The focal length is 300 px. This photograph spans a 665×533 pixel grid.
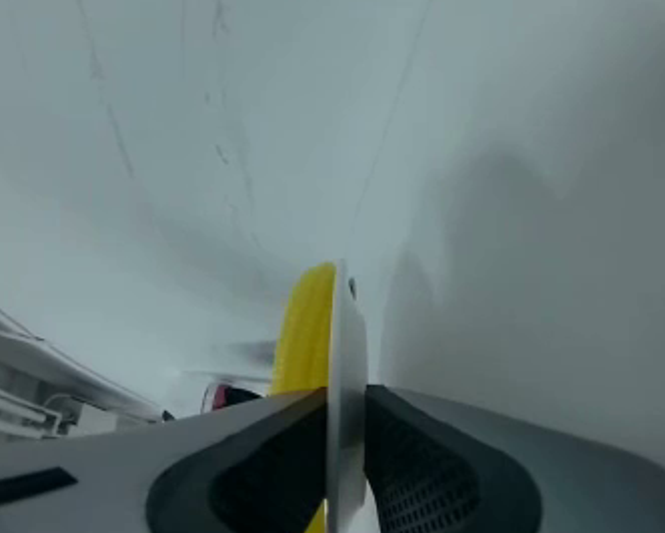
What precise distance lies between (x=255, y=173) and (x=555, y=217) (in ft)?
1.10

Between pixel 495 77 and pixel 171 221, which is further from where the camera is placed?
pixel 171 221

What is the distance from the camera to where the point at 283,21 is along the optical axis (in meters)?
0.21

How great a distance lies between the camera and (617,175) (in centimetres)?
5.7

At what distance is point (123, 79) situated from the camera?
25.1 cm

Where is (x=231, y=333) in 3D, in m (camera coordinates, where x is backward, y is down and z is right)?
(-0.840, 0.192, -0.287)

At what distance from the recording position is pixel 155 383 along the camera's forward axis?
1.77m

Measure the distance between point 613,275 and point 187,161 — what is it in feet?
1.32

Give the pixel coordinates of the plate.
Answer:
(347, 331)

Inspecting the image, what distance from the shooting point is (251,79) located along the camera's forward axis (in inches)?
10.06

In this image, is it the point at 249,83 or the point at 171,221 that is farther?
the point at 171,221

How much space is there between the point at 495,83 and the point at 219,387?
1.52 metres

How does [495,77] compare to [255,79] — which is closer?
[495,77]

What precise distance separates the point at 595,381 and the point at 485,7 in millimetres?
173

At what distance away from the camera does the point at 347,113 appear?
11.11 inches

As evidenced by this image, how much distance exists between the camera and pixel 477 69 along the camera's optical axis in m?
0.12

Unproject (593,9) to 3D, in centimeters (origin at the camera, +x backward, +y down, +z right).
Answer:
(-5.4, -7.8, 8.0)

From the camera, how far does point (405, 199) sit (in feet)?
0.73
